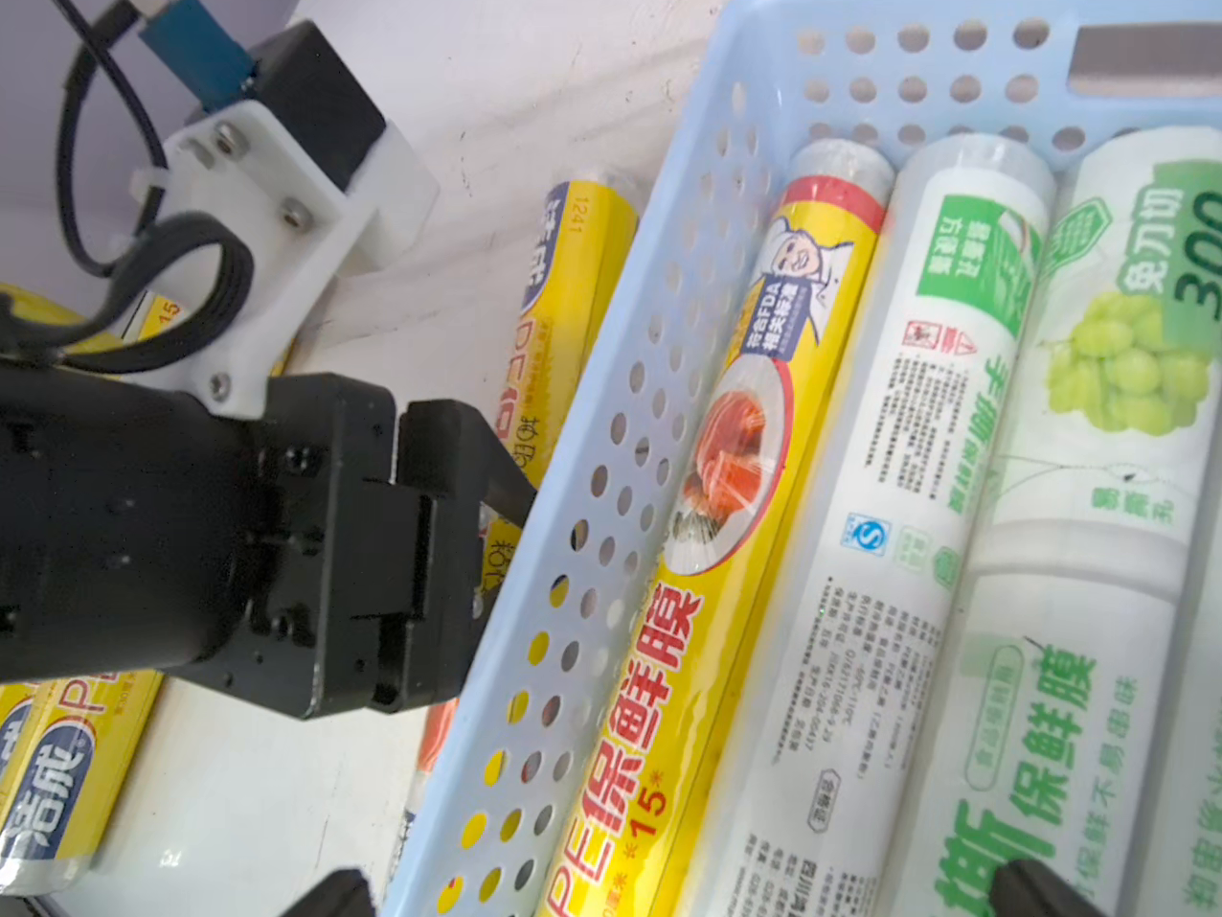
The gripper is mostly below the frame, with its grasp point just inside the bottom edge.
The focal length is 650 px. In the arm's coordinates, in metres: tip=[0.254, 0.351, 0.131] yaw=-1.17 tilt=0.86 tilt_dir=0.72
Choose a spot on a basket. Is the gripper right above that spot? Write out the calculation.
Basket: pixel (765, 32)
Spot straight below the gripper: (775, 855)
Offset right in the image ≈ 0.013 m
Offset up in the image ≈ 0.211 m
Image right, in the arm's axes = (cos(yaw), sin(yaw)) = (cos(-1.17), sin(-1.17)) = (0.390, -0.921)
Image up, in the arm's axes = (-sin(yaw), cos(yaw)) = (0.921, 0.390)
Move = offset right × image right + offset up × image up = 0.013 × (0.390, -0.921) + 0.211 × (0.921, 0.390) = (0.199, 0.070) m
Goal = tip + move = (0.254, 0.351) + (0.199, 0.070) = (0.453, 0.421) m
Length of the move = √(0.199² + 0.070²) = 0.211 m
Lined up (within 0.02 m)? 0.211 ≥ 0.02, so no
